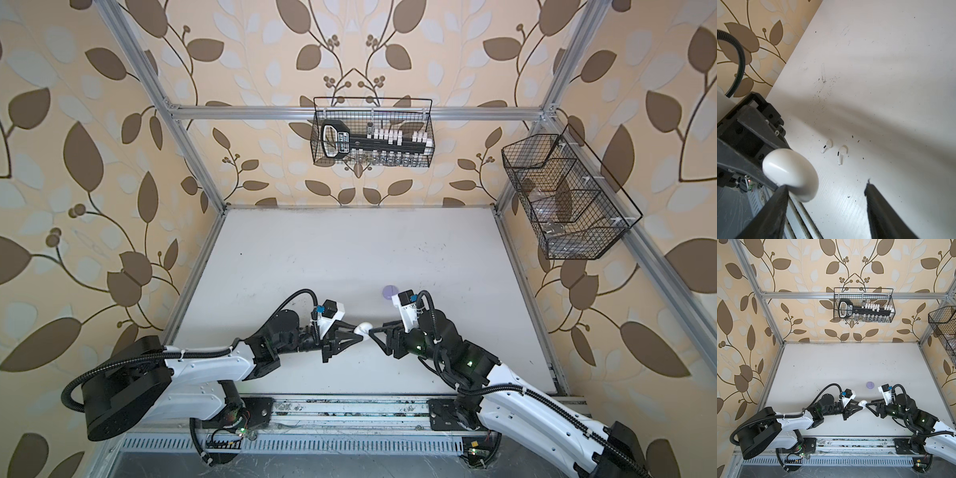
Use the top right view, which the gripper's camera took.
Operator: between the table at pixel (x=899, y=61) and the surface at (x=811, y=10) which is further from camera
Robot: surface at (x=811, y=10)
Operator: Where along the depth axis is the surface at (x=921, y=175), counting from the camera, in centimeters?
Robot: 19.4
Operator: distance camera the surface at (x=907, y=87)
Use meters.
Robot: 0.250
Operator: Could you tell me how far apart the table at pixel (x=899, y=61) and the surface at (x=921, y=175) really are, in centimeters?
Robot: 20.0
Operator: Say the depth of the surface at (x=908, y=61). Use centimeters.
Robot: 26.9
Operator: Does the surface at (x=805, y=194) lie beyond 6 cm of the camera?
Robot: Yep.
